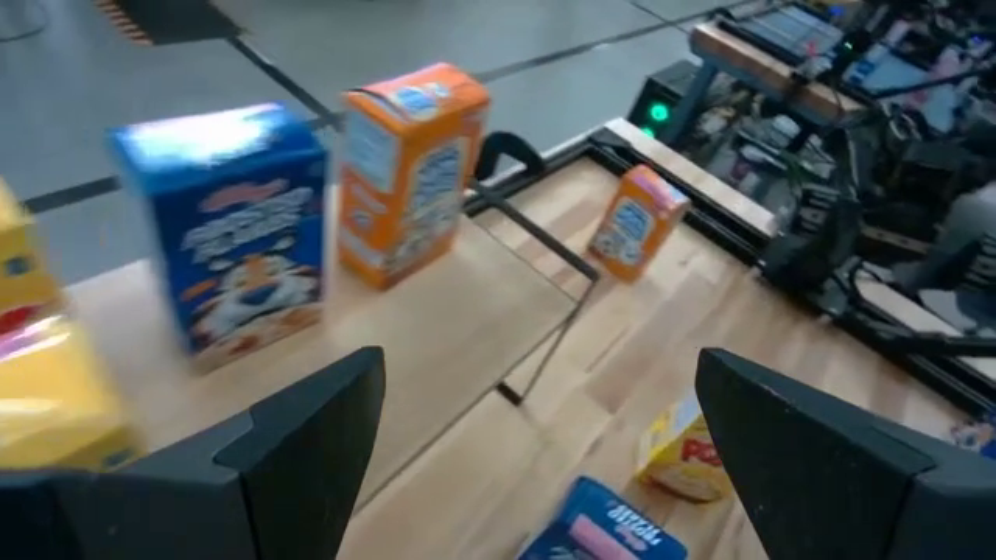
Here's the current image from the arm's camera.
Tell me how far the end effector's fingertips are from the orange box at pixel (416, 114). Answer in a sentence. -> The orange box at pixel (416, 114) lies roughly 17.9 cm from the fingertips.
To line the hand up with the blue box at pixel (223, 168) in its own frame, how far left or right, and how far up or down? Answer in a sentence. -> To line the gripper up with the blue box at pixel (223, 168) in its own frame, it should move 11.6 cm to the left and 3.2 cm up.
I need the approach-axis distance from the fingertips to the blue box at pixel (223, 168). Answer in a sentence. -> Only counting the approach direction, the blue box at pixel (223, 168) is forward of the fingertip plane by 9.8 cm.
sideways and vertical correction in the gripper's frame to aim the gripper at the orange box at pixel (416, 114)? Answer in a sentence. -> In the gripper's own frame, pointing the fingers straight at the orange box at pixel (416, 114) calls for a shift of 5.2 cm to the left and 4.9 cm up.
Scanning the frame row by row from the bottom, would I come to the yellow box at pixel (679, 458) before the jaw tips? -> Yes.
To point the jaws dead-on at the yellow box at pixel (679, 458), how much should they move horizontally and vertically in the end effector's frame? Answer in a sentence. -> To center the yellow box at pixel (679, 458) on the tool axis, the gripper moves 13.6 cm to the right and 22.1 cm down.
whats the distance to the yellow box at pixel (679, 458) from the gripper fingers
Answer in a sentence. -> The Euclidean distance from the gripper fingertips to the yellow box at pixel (679, 458) is 35.7 cm.
